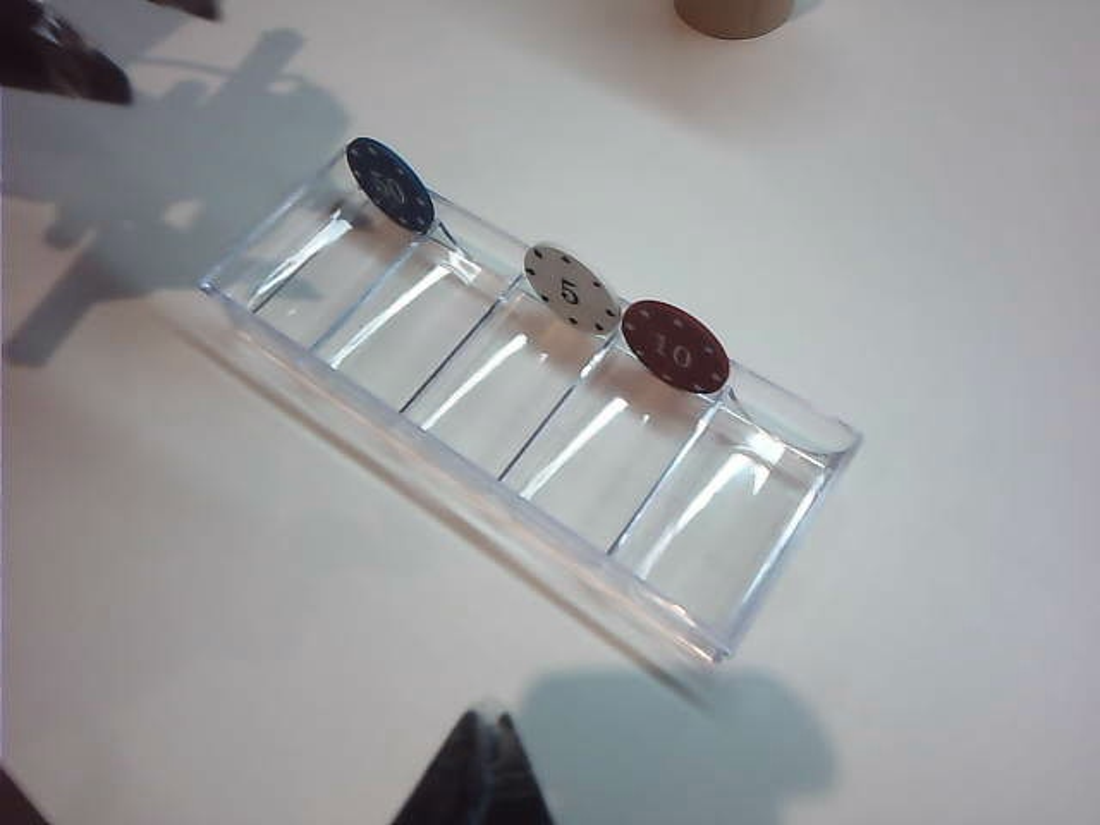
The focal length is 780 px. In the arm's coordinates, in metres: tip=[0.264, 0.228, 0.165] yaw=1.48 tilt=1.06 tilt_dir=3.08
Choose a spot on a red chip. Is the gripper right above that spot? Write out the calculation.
Red chip: at (671, 342)
Going straight down, the gripper lands at: (552, 786)
Gap right in the image ≈ 0.036 m
Gap up in the image ≈ 0.124 m
Image right, in the arm's axes = (cos(yaw), sin(yaw)) = (cos(1.48), sin(1.48)) = (0.091, 0.996)
Image up, in the arm's axes = (-sin(yaw), cos(yaw)) = (-0.996, 0.091)
Move = gap right * image right + gap up * image up = 0.036 * (0.091, 0.996) + 0.124 * (-0.996, 0.091) = (-0.120, 0.047) m
Target = tip + move = (0.264, 0.228) + (-0.120, 0.047) = (0.144, 0.275) m
Length of the move = sqrt((-0.120)^2 + 0.047^2) = 0.129 m
Lined up (within 0.02 m)? 0.129 >= 0.02, so no
